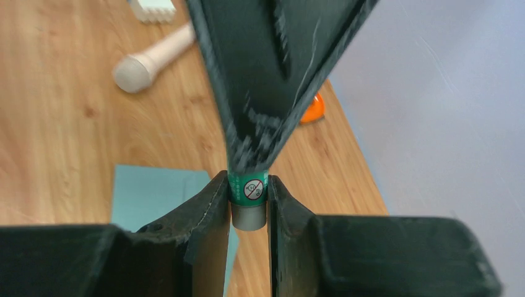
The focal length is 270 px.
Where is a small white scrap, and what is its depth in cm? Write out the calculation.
Pixel: (153, 12)
Opposite edges: (133, 11), (175, 11)
Size in the image = 175 − 133 = 42 px
Real size ≈ 7.1 cm
Depth = focal length × real size / size in the image = 270 × 7.1 / 42 = 45.6 cm
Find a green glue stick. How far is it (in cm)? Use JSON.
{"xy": [248, 185], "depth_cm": 11.8}
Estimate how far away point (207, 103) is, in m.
0.48
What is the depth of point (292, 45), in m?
0.08
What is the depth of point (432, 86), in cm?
56.0
